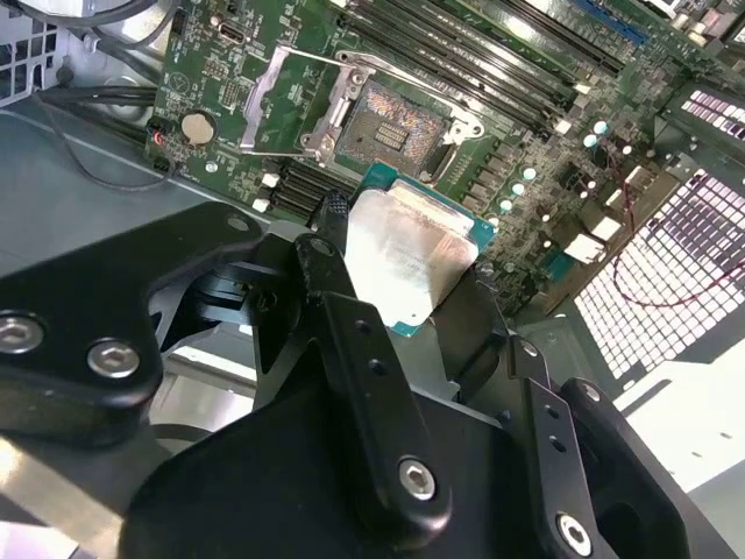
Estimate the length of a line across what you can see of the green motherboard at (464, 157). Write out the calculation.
True size ≈ 33.5 cm
Opposite edges: (149, 157), (658, 157)
Size in pixels = 658 - 149 = 509 px
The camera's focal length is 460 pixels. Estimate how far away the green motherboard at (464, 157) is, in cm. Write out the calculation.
Depth = focal length · true size / size in pixels = 460 · 33.5 / 509 = 30.3 cm
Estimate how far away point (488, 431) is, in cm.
8.6
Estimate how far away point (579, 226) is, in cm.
31.1
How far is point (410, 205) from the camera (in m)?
0.139
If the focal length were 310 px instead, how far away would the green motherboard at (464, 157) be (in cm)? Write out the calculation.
Depth = focal length · true size / size in pixels = 310 · 33.5 / 509 = 20.4 cm
